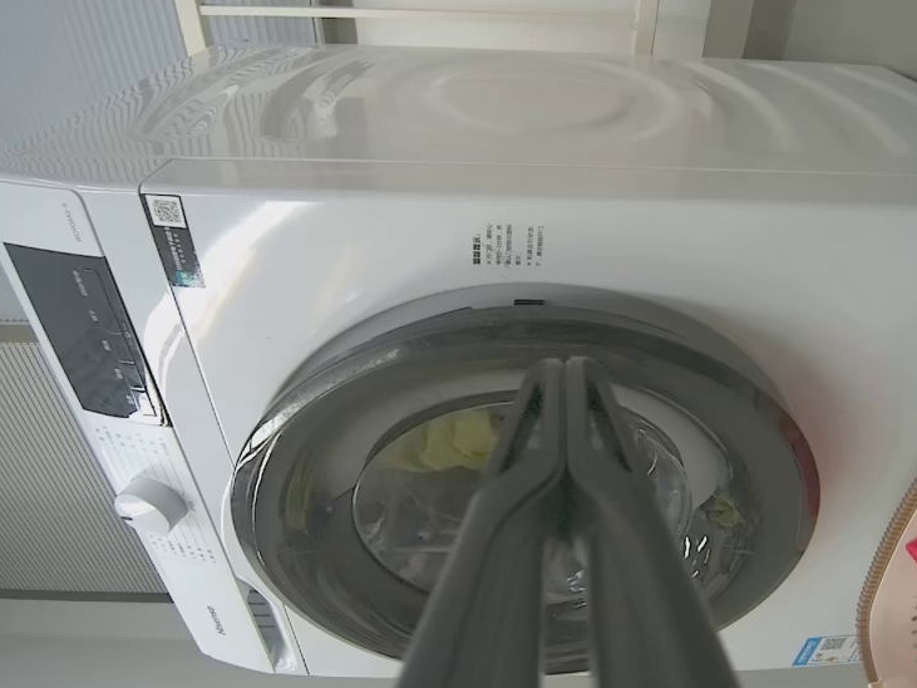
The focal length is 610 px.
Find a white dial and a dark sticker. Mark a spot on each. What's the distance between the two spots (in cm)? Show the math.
White dial: pixel (148, 502), depth ≈ 48.6 cm
Dark sticker: pixel (164, 207), depth ≈ 35.2 cm
Difference across the image ≈ 24.2 cm
Depth difference = 48.6 - 35.2 = 13.4 cm
Straight-line distance = sqrt(difference across the image^2 + depth difference^2) = sqrt(24.2^2 + 13.4^2) = 27.7 cm
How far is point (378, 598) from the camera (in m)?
0.533
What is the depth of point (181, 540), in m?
0.531
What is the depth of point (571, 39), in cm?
102.9
